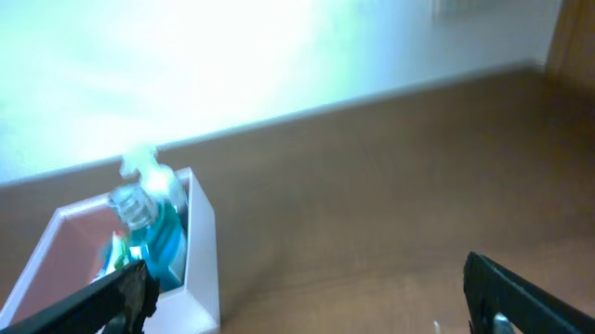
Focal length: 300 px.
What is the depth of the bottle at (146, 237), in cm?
28.4
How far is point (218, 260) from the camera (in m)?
0.407
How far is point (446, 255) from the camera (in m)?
0.348
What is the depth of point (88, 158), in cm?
68.8
